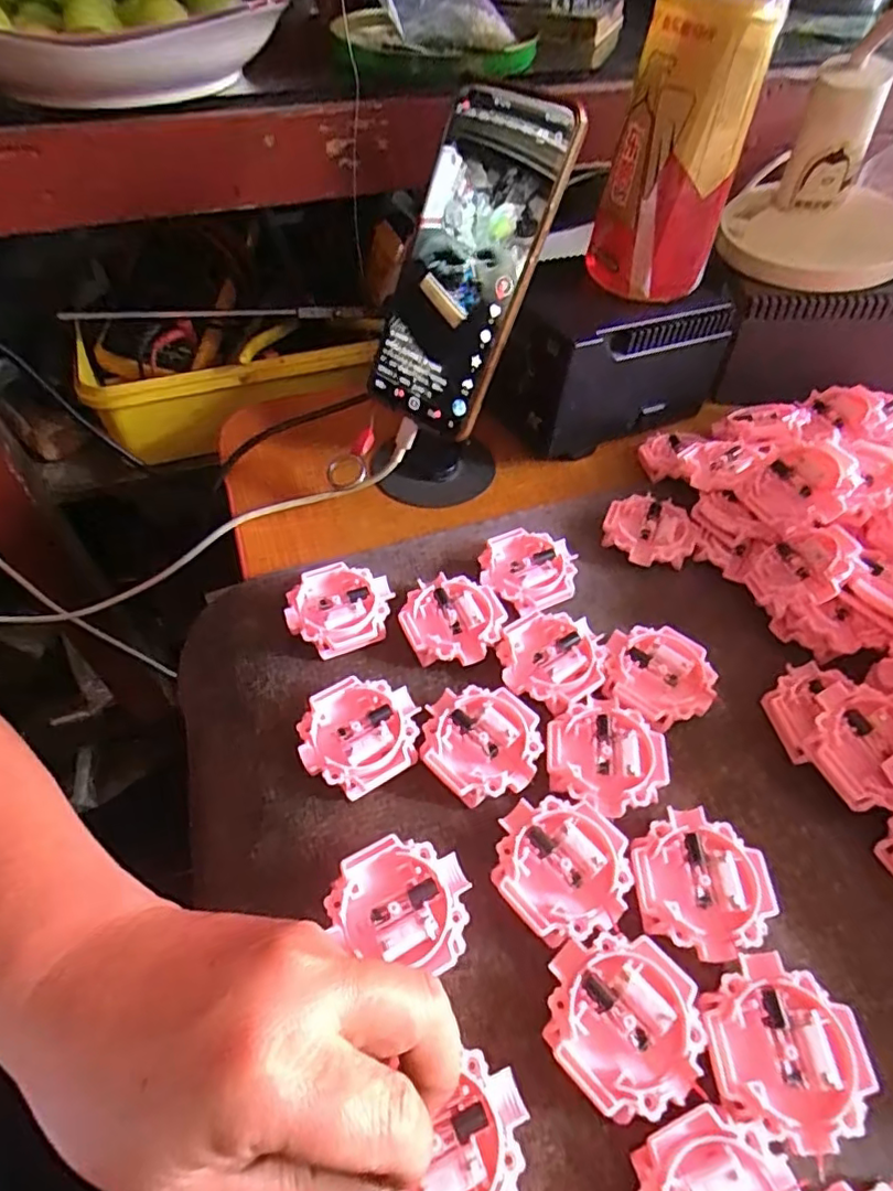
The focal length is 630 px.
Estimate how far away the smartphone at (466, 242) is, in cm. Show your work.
Opposite edges: (531, 94), (410, 419)
Actual span across the line of sight ≈ 18.8 cm
Span in the image = √((531 - 410)² + (419 - 94)²) = 347 px
Depth = focal length × actual span / span in the image = 630 × 18.8 / 347 = 34.1 cm
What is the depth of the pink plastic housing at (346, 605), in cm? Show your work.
Opposite edges: (283, 612), (389, 612)
Actual span across the line of sight ≈ 5.6 cm
Span in the image = 389 - 283 = 106 px
Depth = focal length × actual span / span in the image = 630 × 5.6 / 106 = 33.3 cm
